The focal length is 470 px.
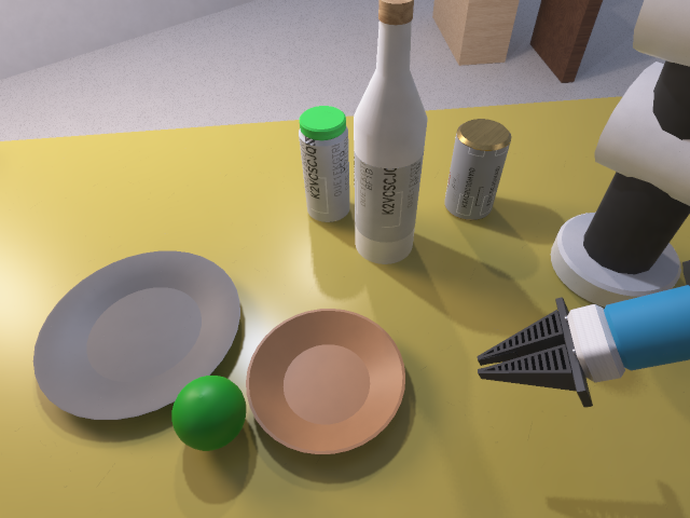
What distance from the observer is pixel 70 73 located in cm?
234.1

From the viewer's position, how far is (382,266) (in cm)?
59.5

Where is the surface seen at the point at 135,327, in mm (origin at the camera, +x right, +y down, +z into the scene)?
(-240, 78, 537)

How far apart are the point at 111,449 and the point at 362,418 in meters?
0.243

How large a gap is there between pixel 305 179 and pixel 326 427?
12.19 inches

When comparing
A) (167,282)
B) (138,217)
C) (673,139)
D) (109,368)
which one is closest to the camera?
(673,139)

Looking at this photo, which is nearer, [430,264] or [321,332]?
[321,332]

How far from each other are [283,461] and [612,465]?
0.302 m

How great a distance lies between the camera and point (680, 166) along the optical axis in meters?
0.411

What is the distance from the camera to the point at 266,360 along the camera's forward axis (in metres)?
0.491

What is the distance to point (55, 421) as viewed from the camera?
0.469m

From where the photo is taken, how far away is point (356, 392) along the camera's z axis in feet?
1.567

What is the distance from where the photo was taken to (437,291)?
0.566 metres

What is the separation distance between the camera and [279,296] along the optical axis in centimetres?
56.7

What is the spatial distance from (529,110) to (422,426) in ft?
2.032

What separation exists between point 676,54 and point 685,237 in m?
0.350

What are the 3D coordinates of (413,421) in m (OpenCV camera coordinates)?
(0.067, 0.159, 0.460)

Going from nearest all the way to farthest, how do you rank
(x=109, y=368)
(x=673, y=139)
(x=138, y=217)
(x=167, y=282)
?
1. (x=673, y=139)
2. (x=109, y=368)
3. (x=167, y=282)
4. (x=138, y=217)

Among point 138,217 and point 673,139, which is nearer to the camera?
point 673,139

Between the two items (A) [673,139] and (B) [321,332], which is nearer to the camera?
(A) [673,139]

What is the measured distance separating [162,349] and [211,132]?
0.433m

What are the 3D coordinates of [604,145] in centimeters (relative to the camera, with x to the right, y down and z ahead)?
(25.1, -11.0, 45.4)

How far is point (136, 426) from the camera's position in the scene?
46.3 cm
